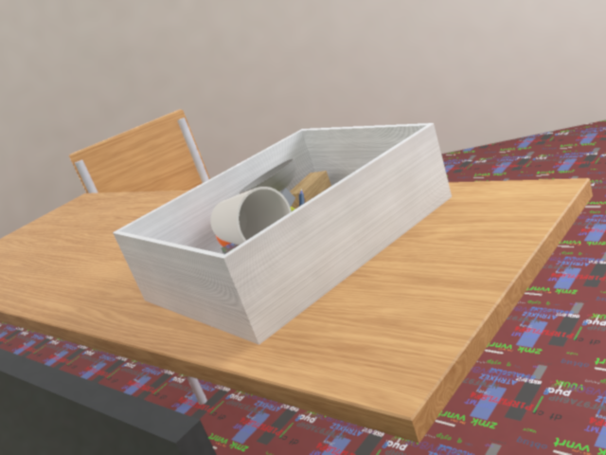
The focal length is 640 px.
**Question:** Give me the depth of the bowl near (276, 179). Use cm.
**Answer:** 98.6 centimetres

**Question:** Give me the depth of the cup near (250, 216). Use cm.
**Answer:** 91.1 centimetres

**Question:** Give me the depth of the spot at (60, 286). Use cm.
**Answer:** 117.3 centimetres

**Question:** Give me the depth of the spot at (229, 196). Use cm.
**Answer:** 106.8 centimetres

